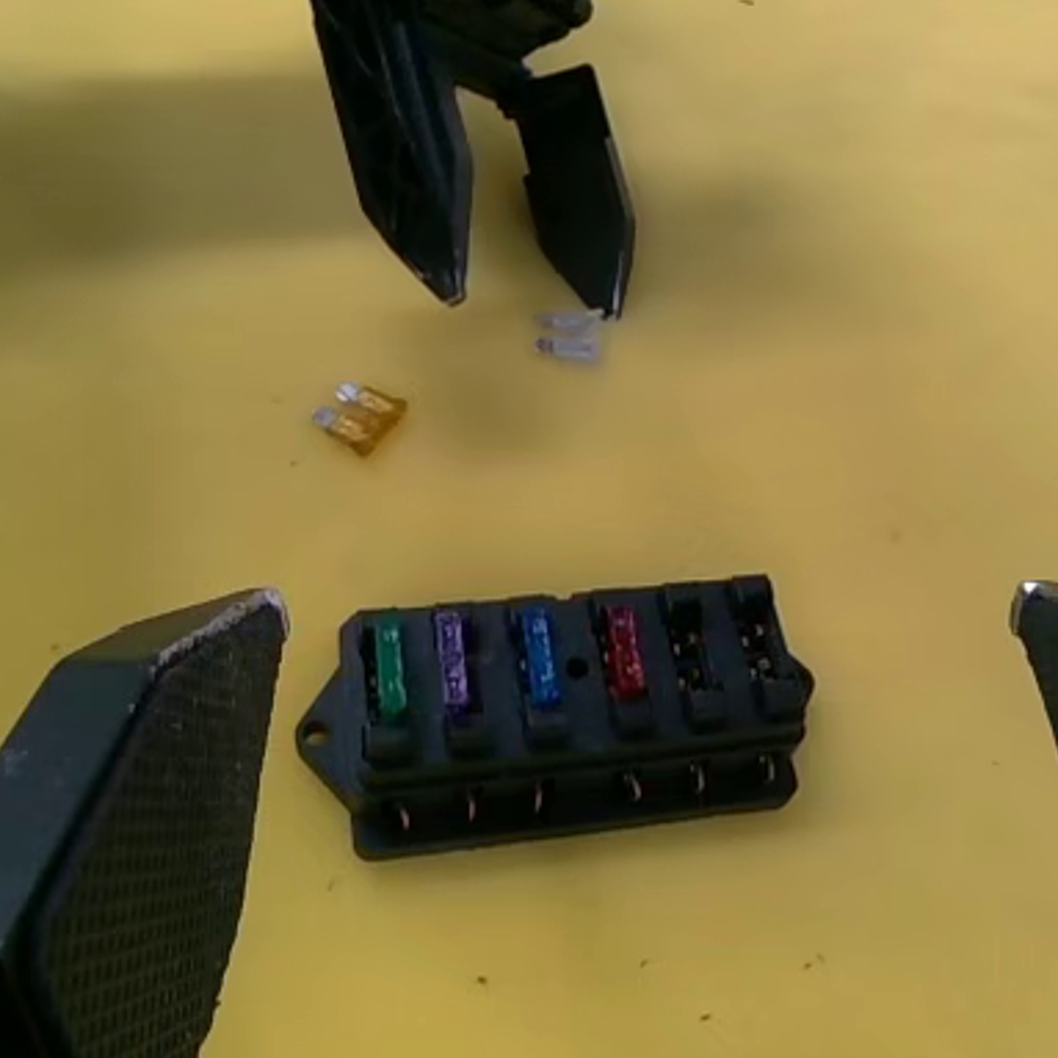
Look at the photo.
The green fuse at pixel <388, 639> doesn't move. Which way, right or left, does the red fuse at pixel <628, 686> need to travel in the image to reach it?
left

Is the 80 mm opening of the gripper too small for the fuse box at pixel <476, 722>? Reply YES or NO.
NO.

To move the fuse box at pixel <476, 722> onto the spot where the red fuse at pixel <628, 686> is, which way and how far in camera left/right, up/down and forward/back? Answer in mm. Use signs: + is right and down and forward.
(+29, -6, +8)

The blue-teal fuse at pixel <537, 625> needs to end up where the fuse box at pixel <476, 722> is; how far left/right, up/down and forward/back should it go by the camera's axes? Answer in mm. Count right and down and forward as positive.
(-11, +17, -13)

